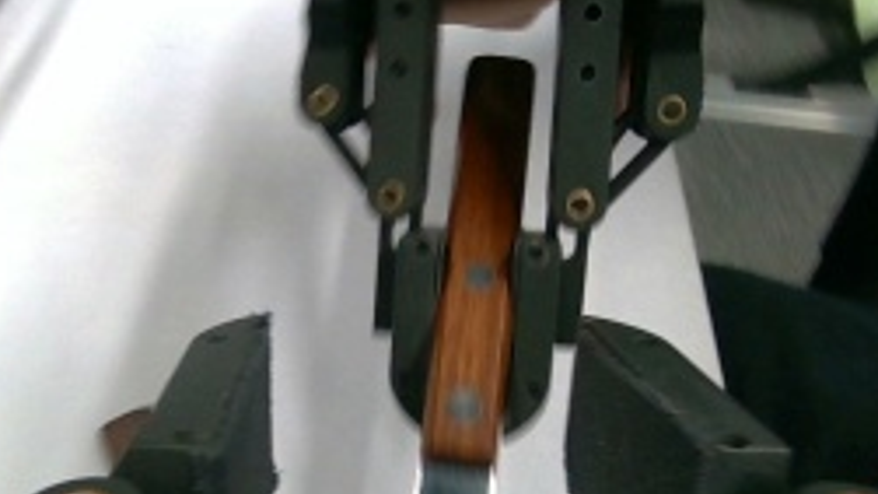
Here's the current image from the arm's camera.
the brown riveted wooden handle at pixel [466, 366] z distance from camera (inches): 5.5
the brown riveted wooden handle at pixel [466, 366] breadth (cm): 1.2
